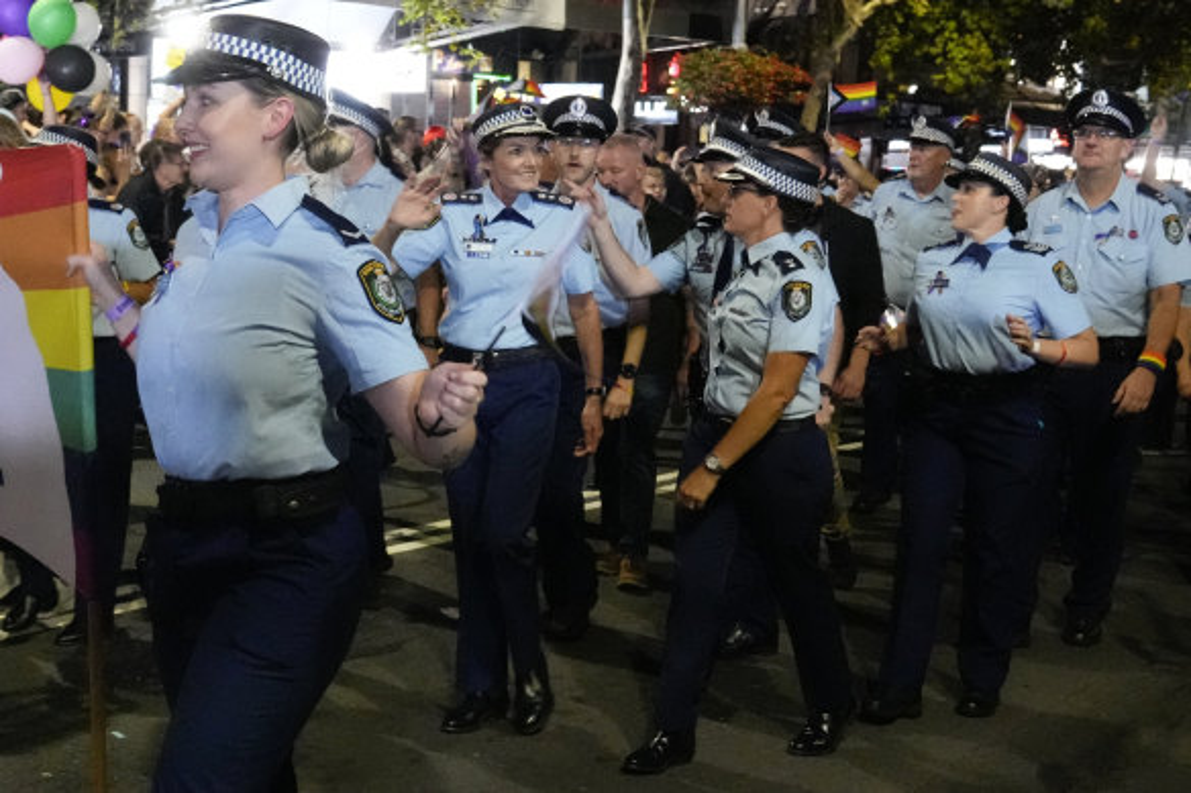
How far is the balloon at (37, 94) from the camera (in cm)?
1332.0
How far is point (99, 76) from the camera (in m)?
13.555
